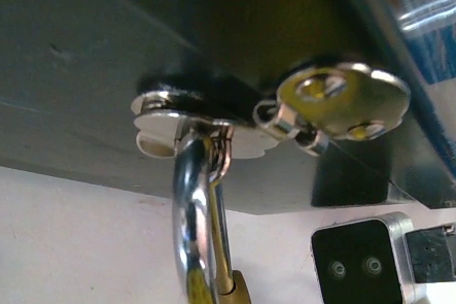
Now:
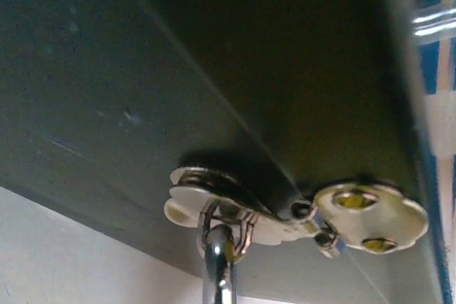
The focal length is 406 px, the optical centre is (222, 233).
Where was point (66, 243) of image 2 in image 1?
[58, 203]
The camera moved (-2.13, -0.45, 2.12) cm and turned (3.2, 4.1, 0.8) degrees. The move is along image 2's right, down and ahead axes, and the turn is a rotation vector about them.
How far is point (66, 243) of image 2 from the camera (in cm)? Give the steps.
Same point in image 1: (58, 203)
Lens distortion: small
Corrected for the turn = (58, 203) rotated by (-3.2, -4.1, -0.8) degrees = (23, 228)
Parallax in x = 23 − 66 = -43 px
Pixels from centre = 23 − 222 = -199 px
Depth = (focal length × move right − pixels from centre × move ahead) / parallax = (406 × (-2.13) − (-199) × 2.12) / (-43) = (-864.78 − (-421.88)) / (-43) = -442.9 / (-43) = 10.3 cm
